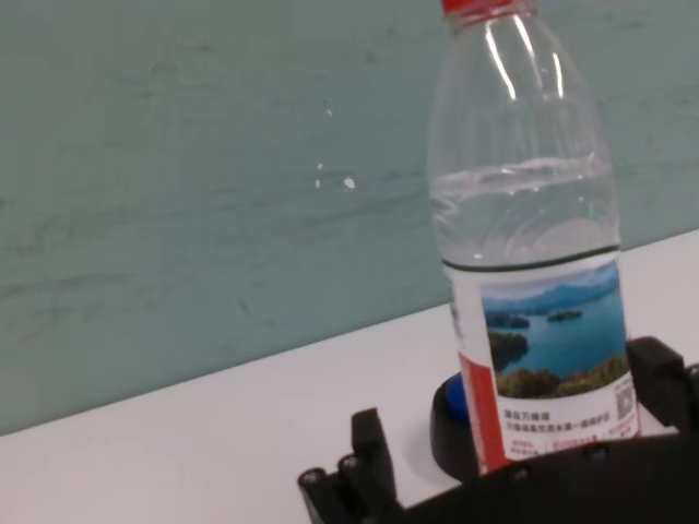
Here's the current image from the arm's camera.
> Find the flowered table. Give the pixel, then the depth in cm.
not visible
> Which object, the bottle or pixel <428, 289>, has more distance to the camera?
pixel <428, 289>
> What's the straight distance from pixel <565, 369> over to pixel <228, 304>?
34.4 centimetres
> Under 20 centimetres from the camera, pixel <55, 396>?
nope
